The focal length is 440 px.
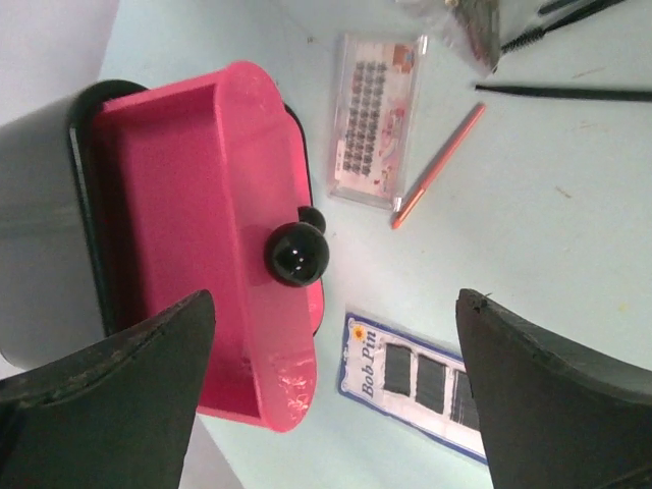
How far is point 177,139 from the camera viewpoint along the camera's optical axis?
0.25m

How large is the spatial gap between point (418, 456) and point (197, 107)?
310 mm

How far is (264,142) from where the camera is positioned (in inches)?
7.73

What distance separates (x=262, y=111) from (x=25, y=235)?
0.18 meters

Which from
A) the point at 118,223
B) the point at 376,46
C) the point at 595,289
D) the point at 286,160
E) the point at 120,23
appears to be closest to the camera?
the point at 286,160

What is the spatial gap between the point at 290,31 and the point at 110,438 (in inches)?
13.44

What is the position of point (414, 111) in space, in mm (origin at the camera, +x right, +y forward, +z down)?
(61, 302, -92)

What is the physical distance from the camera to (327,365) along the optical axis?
39.6cm

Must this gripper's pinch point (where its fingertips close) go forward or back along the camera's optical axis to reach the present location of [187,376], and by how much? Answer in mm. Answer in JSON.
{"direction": "back", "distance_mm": 27}

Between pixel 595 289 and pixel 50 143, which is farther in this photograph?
pixel 595 289

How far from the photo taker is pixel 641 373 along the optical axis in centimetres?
7.6

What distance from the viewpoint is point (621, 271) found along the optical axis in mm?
244

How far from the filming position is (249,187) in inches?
7.47

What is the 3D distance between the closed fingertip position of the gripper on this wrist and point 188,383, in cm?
5.3

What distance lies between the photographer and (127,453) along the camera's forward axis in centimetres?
8.9

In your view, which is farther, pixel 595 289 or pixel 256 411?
pixel 595 289

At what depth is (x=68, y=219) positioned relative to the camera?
0.776 feet

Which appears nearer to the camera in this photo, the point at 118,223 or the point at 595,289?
the point at 595,289

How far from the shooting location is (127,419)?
0.09m

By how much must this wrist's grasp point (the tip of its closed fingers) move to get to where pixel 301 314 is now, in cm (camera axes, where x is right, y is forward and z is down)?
(-1.6, 7.2, 1.7)

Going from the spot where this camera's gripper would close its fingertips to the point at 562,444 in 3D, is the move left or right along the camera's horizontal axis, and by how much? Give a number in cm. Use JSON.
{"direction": "right", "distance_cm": 4.0}

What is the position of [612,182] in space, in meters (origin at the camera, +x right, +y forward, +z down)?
(0.161, 0.239, -0.035)

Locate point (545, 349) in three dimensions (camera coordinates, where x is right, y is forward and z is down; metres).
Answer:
(0.046, 0.089, 0.022)

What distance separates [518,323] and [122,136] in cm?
24.5

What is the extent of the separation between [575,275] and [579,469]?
0.713 ft

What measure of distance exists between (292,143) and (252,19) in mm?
121

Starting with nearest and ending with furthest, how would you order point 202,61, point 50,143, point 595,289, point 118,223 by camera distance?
point 50,143 → point 595,289 → point 118,223 → point 202,61
